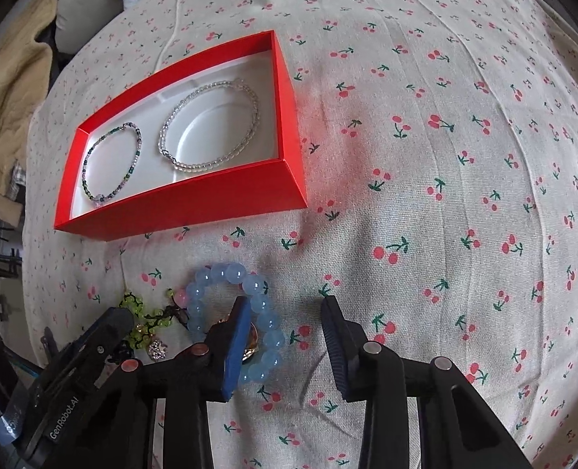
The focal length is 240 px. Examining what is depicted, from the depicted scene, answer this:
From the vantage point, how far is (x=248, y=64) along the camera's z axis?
0.374 feet

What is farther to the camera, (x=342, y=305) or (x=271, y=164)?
(x=342, y=305)

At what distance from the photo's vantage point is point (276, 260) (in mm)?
131

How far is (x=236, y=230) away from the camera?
0.453 ft

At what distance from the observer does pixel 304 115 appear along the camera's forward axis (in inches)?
5.66

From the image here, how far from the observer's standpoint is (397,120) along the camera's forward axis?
124 mm

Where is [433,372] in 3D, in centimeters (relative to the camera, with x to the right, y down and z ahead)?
(4.9, 4.6, 6.1)

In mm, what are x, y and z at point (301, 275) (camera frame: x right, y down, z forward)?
(6, 21, 126)

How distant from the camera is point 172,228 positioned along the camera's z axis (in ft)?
0.489

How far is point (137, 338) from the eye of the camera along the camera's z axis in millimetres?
141

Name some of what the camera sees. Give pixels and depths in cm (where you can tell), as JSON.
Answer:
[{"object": "green bead bracelet", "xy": [134, 302]}, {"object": "cherry-print sheet", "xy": [452, 173], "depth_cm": 11.0}, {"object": "multicolour bead bracelet", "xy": [88, 165]}, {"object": "clear bead bracelet", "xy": [169, 122]}, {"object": "red box", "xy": [177, 208], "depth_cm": 11.5}, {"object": "beige blanket", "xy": [9, 95]}]

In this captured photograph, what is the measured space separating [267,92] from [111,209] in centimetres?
10.2

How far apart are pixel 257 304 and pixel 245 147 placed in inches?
3.28

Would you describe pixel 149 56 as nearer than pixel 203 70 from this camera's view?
No

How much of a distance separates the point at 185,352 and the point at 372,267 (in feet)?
0.306

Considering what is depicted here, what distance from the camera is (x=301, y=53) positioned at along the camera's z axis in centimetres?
15.0
